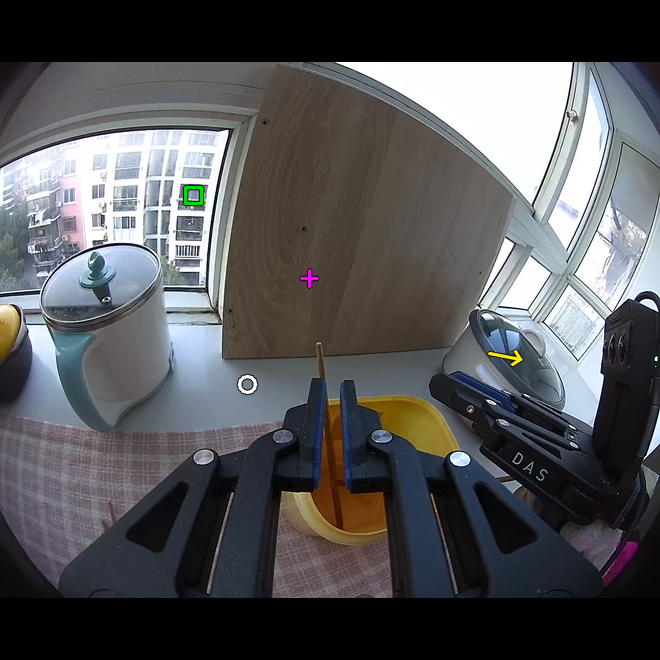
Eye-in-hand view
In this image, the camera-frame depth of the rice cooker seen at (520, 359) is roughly 36.9 centimetres.
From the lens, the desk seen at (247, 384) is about 34.0 centimetres away.
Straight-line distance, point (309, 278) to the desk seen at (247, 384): 17.3 centimetres.
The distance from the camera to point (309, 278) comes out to 34.1 centimetres.
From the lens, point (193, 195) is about 31.5 centimetres away.
